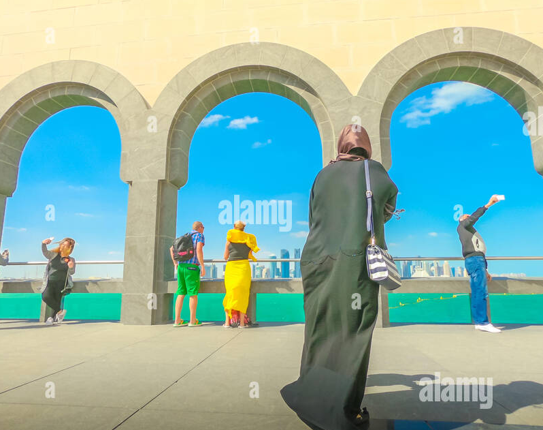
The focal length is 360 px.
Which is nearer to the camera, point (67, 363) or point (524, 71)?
point (67, 363)

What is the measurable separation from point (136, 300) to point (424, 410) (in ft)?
19.4

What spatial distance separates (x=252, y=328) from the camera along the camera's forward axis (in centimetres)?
651

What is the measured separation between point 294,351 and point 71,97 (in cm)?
792

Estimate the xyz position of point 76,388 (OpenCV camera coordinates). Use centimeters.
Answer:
(-166, 149, 285)

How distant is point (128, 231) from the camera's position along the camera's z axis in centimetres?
742

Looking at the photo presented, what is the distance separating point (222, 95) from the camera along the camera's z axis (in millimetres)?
8555

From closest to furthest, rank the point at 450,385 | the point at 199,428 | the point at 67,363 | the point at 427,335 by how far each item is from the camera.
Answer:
1. the point at 199,428
2. the point at 450,385
3. the point at 67,363
4. the point at 427,335

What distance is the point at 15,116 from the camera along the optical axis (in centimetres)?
843

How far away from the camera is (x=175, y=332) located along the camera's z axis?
6009 mm

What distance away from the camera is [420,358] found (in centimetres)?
420

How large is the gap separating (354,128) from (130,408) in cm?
268

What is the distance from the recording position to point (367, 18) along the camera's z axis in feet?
27.1

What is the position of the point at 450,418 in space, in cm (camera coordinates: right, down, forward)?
(120, 138, 235)

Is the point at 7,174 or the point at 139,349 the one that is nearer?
the point at 139,349

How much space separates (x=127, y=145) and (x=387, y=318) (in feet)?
21.2

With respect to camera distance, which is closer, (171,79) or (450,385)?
(450,385)

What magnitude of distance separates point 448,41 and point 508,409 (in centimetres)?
742

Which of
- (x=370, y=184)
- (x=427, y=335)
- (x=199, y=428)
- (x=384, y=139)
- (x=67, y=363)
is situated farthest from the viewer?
(x=384, y=139)

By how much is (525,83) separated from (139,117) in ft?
26.5

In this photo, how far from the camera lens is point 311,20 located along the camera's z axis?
8382mm

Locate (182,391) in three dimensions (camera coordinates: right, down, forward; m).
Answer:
(-0.74, 1.47, 2.80)

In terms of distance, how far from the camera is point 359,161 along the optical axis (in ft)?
8.84
